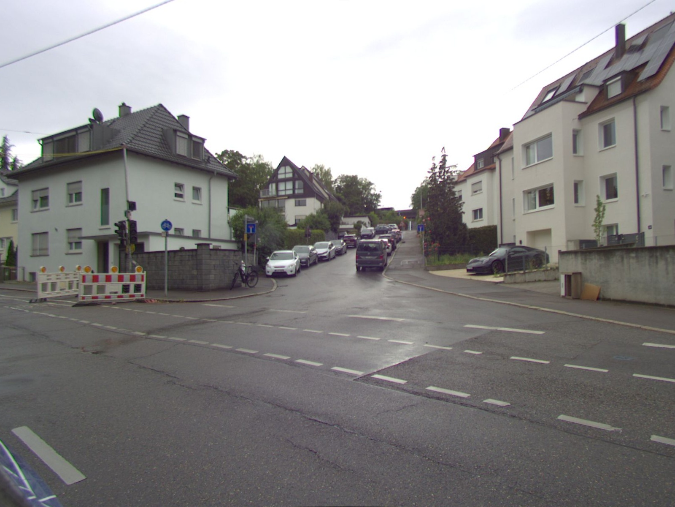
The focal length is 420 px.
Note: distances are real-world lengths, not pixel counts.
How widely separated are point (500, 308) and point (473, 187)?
123 feet

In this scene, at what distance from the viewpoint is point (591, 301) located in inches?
463

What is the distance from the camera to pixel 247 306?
44.2 ft

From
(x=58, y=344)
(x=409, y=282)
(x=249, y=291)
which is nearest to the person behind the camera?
(x=58, y=344)

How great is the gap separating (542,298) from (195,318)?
34.0ft

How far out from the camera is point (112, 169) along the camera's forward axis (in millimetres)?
25209

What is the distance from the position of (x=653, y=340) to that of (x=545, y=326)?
1745mm

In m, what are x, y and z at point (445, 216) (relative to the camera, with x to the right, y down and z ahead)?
(8.10, -2.69, 31.31)

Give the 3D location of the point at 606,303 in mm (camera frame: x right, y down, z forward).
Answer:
(7636, 1366, 11817)

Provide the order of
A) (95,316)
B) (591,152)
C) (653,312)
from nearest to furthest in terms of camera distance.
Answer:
(653,312)
(95,316)
(591,152)

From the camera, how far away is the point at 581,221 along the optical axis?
2472 cm

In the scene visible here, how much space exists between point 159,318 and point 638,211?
76.0ft

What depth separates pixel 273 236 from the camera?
90.1ft

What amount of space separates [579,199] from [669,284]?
54.3 feet

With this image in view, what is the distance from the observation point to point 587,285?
42.4 ft

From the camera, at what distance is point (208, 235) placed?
29.8 m

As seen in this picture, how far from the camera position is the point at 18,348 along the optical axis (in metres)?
7.62

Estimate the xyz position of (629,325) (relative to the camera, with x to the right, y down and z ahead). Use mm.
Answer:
(5573, 1335, 7930)

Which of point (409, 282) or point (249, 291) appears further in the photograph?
point (409, 282)

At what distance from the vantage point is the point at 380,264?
27.2 meters

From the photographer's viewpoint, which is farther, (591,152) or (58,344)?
(591,152)

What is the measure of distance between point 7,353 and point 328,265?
2670 cm

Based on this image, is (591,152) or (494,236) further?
(494,236)
